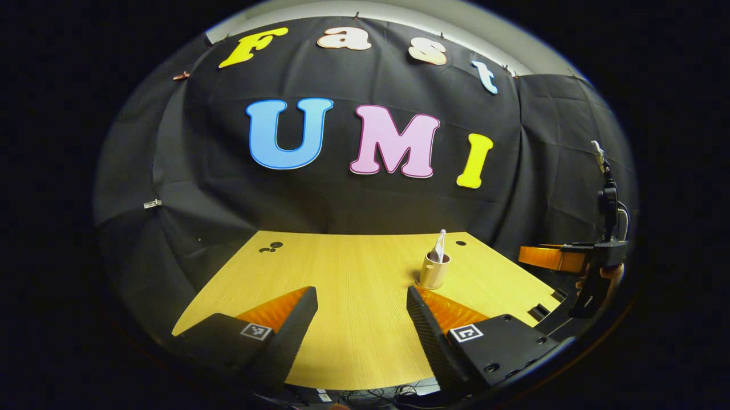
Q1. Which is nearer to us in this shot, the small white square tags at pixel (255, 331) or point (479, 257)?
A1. small white square tags at pixel (255, 331)

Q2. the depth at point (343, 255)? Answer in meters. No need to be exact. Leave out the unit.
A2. 0.58

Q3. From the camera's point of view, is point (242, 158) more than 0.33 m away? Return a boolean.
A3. true

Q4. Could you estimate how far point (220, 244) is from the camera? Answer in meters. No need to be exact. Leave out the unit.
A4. 0.61

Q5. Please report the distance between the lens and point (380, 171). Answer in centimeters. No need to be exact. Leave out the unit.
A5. 64

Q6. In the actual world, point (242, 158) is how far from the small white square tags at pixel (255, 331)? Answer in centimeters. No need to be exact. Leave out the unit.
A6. 67

